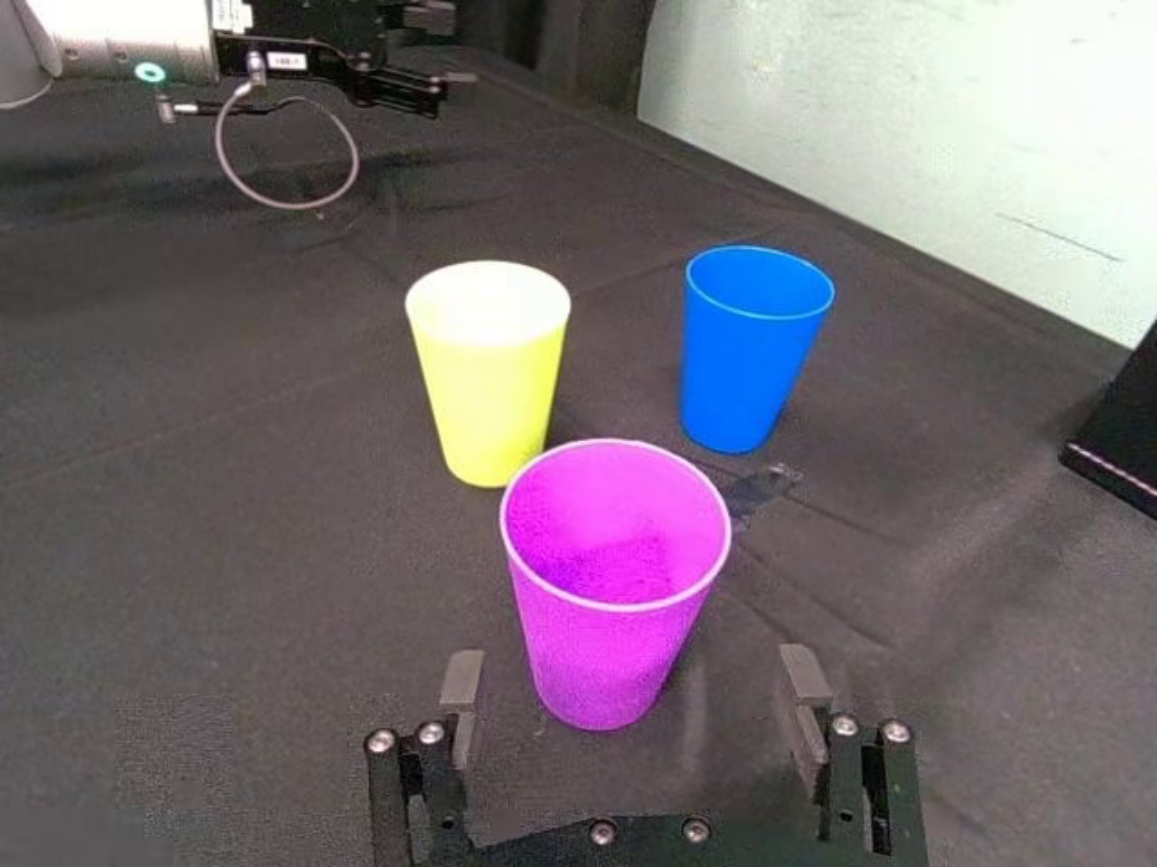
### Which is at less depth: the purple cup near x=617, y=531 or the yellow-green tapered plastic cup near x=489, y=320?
purple cup

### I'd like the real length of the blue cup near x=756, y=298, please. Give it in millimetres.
94

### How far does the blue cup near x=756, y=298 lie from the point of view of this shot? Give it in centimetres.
34.3

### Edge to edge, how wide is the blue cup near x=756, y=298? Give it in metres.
0.054

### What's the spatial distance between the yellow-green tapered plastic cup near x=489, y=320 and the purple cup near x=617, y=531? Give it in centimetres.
11.7

